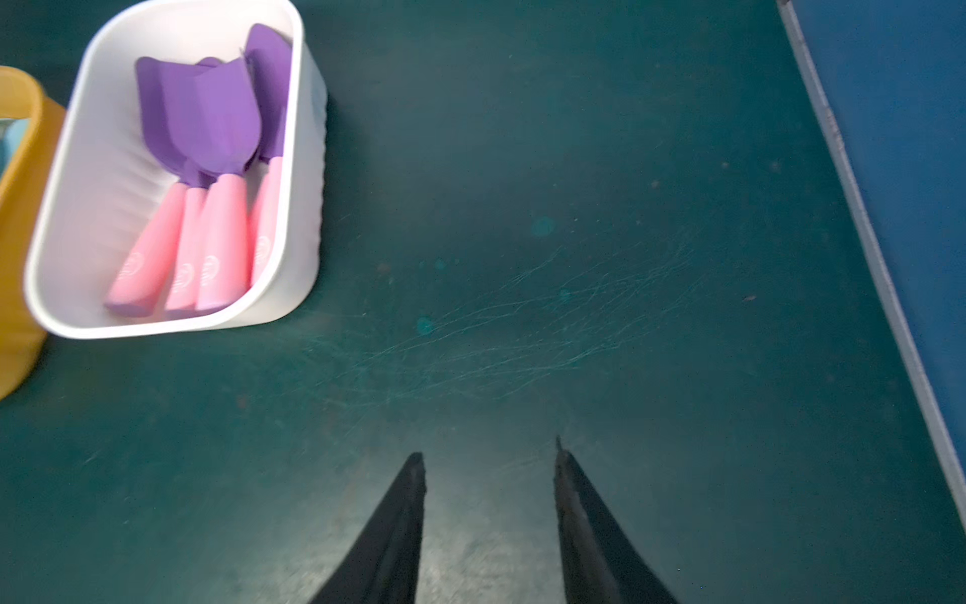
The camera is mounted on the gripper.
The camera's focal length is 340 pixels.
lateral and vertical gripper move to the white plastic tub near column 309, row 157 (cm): 13.3 left; 5.5 up
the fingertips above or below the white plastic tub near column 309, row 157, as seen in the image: below
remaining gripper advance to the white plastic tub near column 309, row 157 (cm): 20.6
